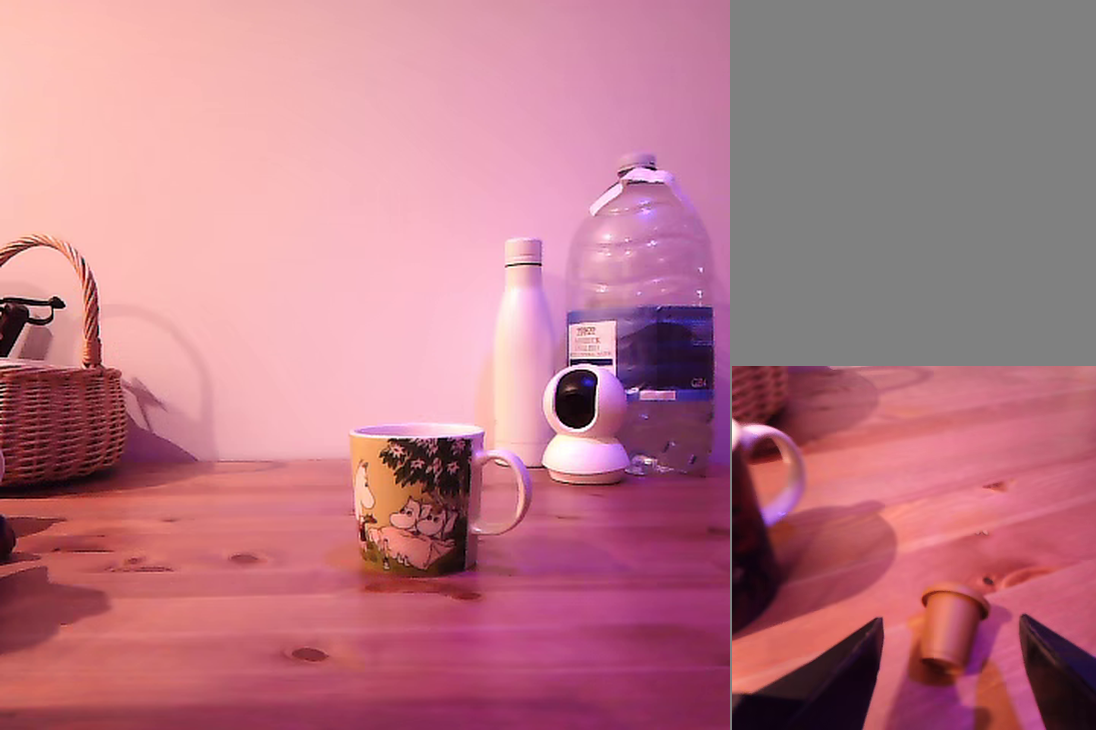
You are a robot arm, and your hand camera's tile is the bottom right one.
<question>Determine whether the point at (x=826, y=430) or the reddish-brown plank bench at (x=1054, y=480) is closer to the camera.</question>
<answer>It's the reddish-brown plank bench at (x=1054, y=480).</answer>
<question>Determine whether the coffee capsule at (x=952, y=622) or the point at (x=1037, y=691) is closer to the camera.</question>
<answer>It's the point at (x=1037, y=691).</answer>
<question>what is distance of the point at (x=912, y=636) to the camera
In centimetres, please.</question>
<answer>Maybe 15.4 centimetres.</answer>
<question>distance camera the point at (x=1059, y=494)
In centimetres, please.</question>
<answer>23.3 centimetres, roughly.</answer>
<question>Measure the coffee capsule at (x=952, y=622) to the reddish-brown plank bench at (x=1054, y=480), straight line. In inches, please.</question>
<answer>Somewhere around 6.3 inches.</answer>
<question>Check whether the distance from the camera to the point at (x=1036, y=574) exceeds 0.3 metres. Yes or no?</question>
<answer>no</answer>
